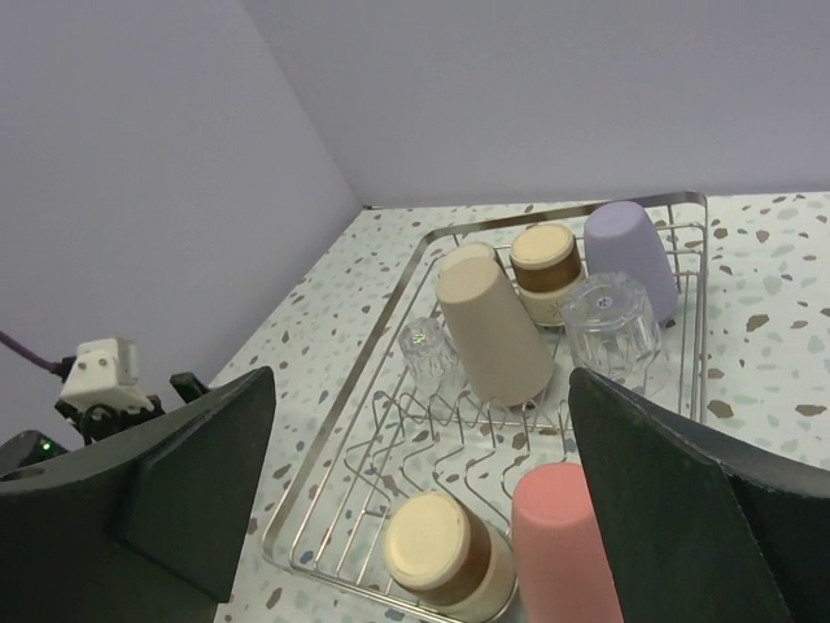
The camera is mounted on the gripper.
The distance from the fingertips to the dish rack at [393, 440] is 43.1 cm.
In this image, the depth of the beige tumbler at [502, 351] is roughly 45.1 cm.
The salmon-pink cup at [566, 583] sits 19.5 cm from the gripper's fingertips.
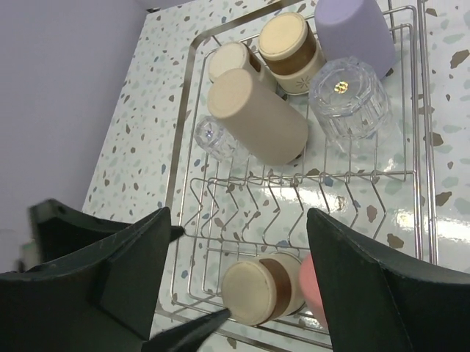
The distance from the fingertips to the dish rack at [242, 210] is 30.5 cm.
In this image, the depth of the beige tumbler at [265, 124] is roughly 32.5 cm.
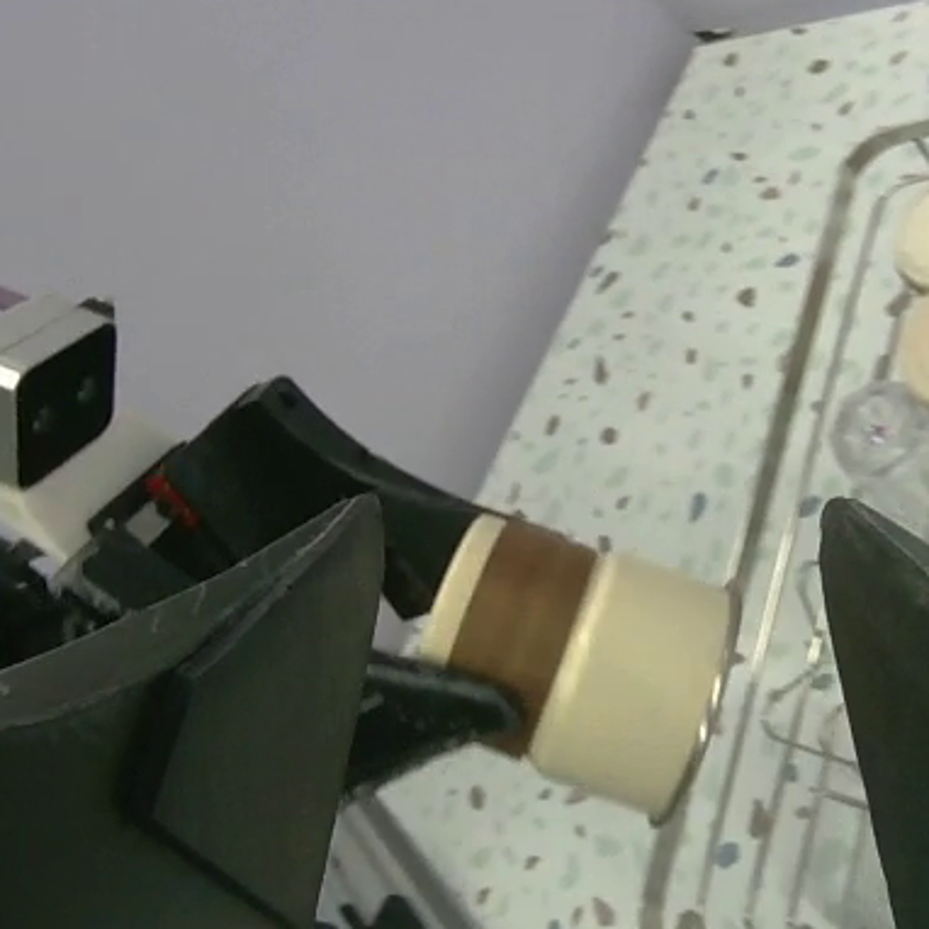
The distance from the fingertips to the dish rack at [764, 866] is 41.0 cm.
